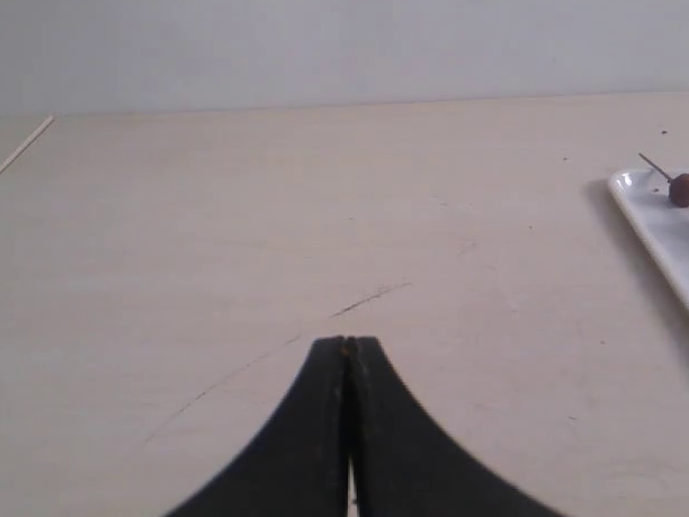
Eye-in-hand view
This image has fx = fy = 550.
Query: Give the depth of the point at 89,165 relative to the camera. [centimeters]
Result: Approx. 56.1 cm.
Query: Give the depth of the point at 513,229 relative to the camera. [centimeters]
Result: Approx. 44.6 cm.
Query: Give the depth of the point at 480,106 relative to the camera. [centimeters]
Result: Approx. 64.0 cm.
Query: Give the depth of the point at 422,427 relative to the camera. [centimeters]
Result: Approx. 8.2 cm.
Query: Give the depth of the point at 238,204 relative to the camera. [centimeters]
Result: Approx. 49.2 cm.
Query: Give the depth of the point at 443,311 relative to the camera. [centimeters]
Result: Approx. 37.5 cm.
